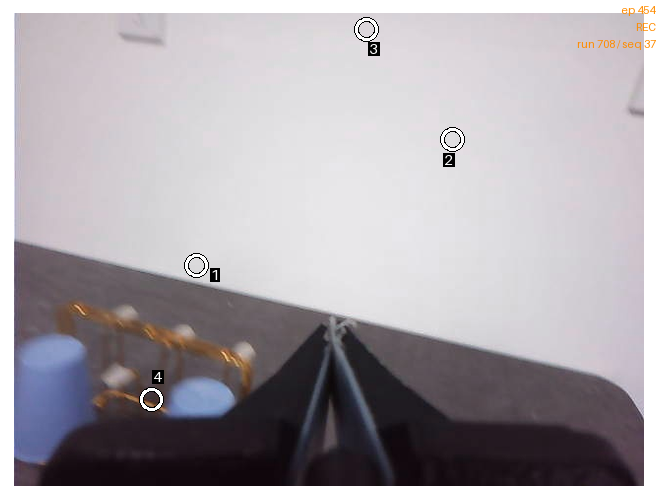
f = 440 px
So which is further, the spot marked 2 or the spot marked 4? spot marked 2
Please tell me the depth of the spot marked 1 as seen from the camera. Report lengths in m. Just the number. 0.934
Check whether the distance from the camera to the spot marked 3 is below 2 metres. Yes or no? yes
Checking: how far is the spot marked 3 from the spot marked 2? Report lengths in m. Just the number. 0.229
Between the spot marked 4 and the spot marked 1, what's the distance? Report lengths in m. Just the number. 0.367
